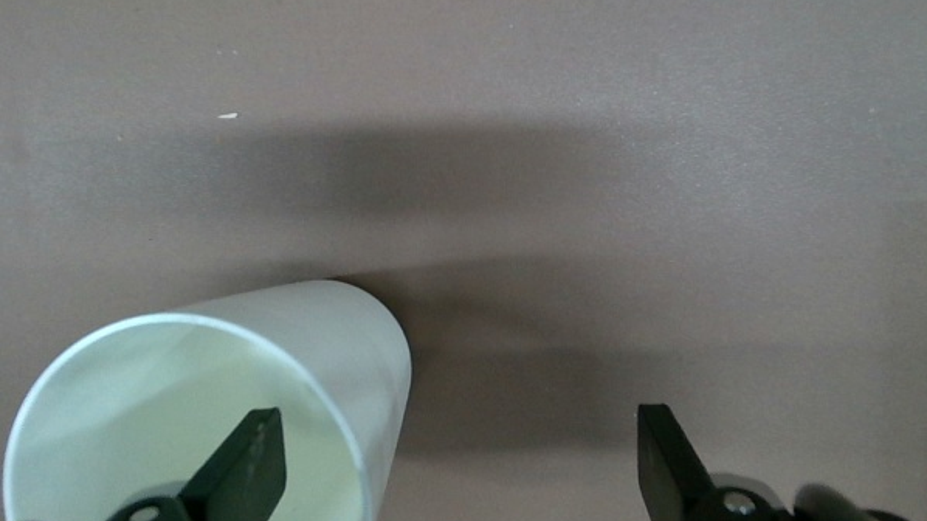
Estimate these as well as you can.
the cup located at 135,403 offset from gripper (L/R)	3.1 inches left
